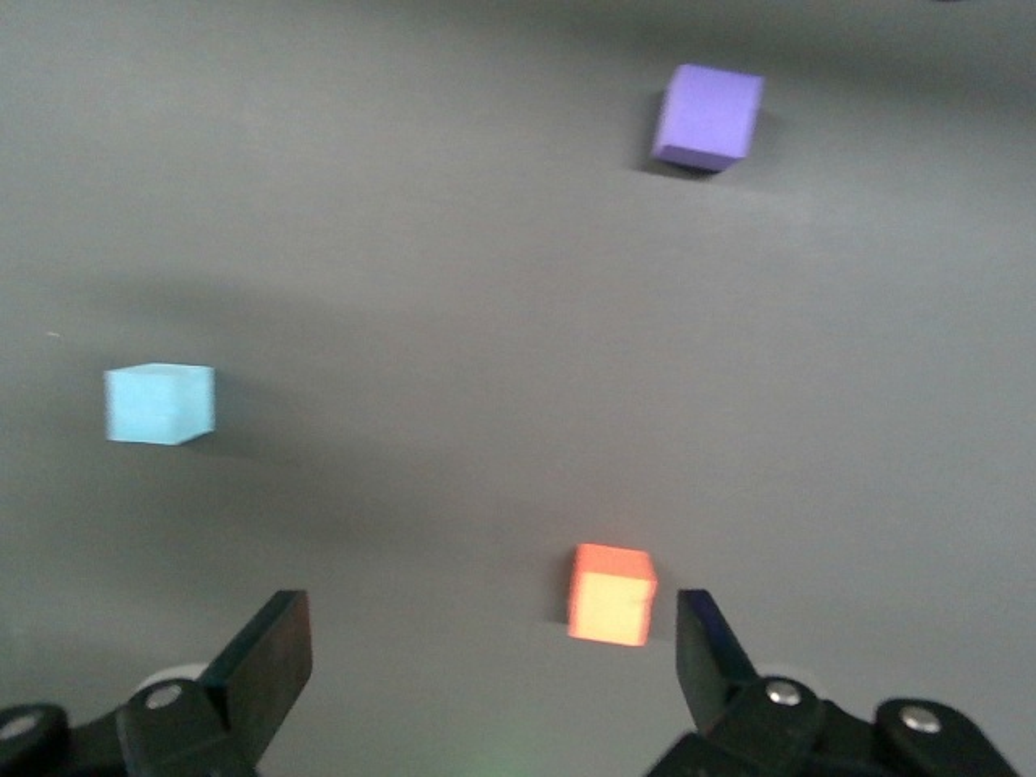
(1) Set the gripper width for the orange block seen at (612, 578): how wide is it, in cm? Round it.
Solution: 7 cm.
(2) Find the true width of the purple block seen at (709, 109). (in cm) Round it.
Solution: 7 cm.
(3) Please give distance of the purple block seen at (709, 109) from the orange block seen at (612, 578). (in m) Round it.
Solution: 0.38 m.
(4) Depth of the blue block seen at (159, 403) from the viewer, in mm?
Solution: 534 mm.
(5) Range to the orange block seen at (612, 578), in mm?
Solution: 534 mm.
